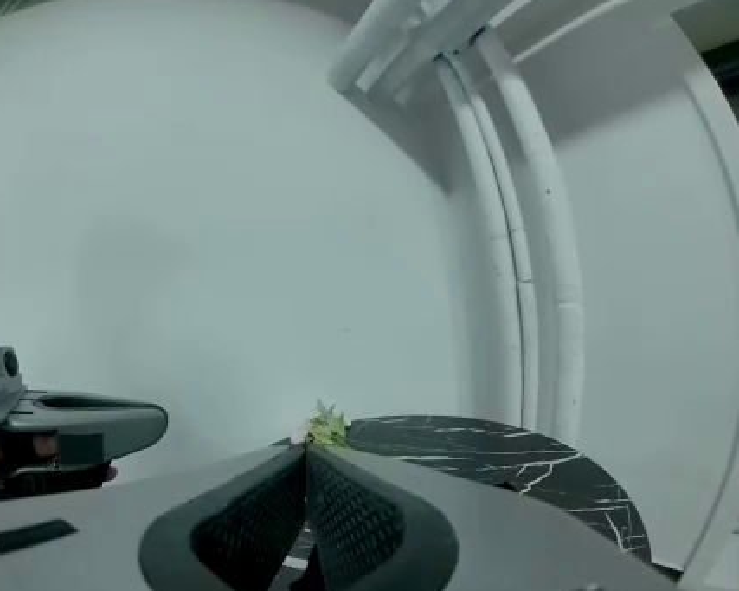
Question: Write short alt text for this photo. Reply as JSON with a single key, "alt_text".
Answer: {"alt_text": "Wide-angle view past gripper fingers toward a pale wall with white pipes and a dark, white-veined tabletop."}

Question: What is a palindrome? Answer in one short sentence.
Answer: A palindrome is a word or phrase that reads the same forwards and backwards.

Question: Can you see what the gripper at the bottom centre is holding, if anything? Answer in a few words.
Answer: Nothing clearly visible

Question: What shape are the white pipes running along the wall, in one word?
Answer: Cylindrical

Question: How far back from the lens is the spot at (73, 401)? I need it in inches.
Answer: About 4.1 inches

